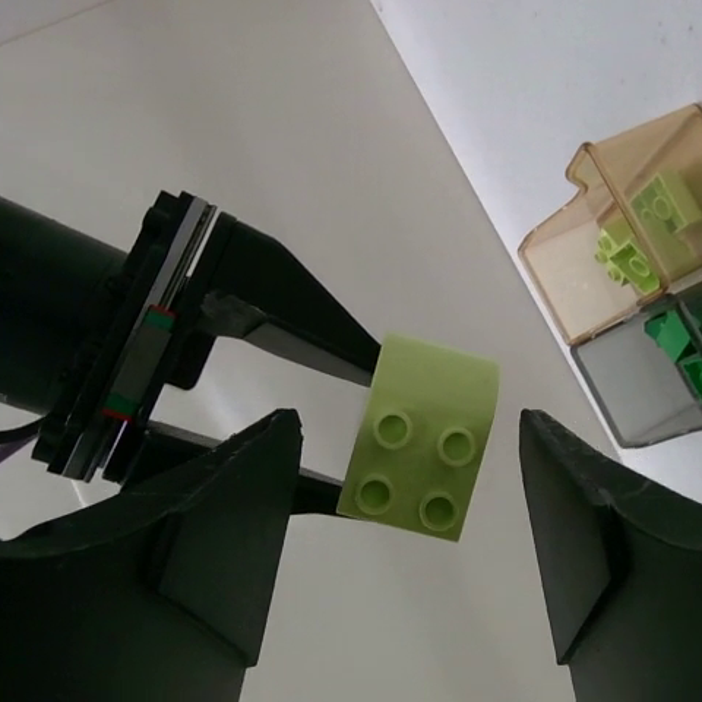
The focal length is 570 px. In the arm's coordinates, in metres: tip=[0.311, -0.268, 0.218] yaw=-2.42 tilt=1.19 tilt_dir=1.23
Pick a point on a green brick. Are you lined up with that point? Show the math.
Green brick: pixel (421, 438)
Going straight down, the gripper lands at: (494, 379)
Offset right in the picture ≈ 0.006 m (measured in the arm's xy plane; from this camera angle, the point appears left of the landing spot)
Offset up in the picture ≈ 0.008 m (measured in the arm's xy plane; from this camera angle, the point appears below the landing spot)
Picture right, in the arm's axes = (cos(yaw), sin(yaw)) = (cos(-2.42), sin(-2.42)) = (-0.751, -0.661)
Picture up, in the arm's axes = (-sin(yaw), cos(yaw)) = (0.661, -0.751)
Move = offset right × picture right + offset up × picture up = 0.006 × (-0.751, -0.661) + 0.008 × (0.661, -0.751) = (0.001, -0.010) m
Goal = tip + move = (0.311, -0.268) + (0.001, -0.010) = (0.312, -0.278) m
Distance to move = √(0.001² + (-0.010)²) = 0.010 m
Lined up (within 0.02 m)? 0.010 < 0.02, so yes
